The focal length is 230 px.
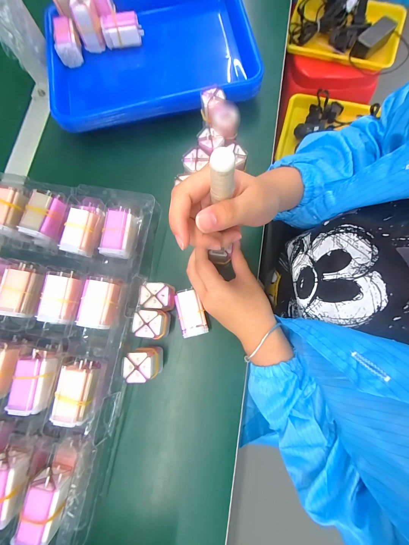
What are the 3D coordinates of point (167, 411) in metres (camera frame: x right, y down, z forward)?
(-0.048, 0.184, 0.304)

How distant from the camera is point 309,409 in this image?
242mm

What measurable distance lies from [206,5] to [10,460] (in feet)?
2.406

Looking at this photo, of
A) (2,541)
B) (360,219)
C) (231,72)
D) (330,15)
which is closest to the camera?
(360,219)

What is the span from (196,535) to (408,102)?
0.531 meters

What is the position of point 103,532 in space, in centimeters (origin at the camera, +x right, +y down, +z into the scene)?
(-12.6, 32.4, 28.6)

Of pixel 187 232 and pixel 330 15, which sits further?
pixel 330 15

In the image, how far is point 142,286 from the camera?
282 millimetres

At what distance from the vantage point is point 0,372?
262mm

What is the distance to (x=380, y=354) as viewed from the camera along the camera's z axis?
0.141 metres

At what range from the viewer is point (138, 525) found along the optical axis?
286 mm

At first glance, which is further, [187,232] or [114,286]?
[114,286]

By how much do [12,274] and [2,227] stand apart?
0.227 ft

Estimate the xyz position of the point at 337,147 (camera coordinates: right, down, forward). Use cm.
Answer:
(14.9, -13.9, 25.6)

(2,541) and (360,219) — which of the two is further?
(2,541)

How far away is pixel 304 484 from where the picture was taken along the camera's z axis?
0.811 ft

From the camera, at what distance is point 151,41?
408 mm

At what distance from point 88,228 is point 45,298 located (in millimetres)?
99

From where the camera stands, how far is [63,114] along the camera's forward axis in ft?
1.141

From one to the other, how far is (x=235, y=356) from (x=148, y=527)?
0.232m

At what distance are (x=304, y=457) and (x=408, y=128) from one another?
349 mm

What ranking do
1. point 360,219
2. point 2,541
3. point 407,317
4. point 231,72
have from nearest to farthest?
point 407,317, point 360,219, point 2,541, point 231,72

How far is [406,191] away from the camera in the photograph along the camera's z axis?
15.7 cm
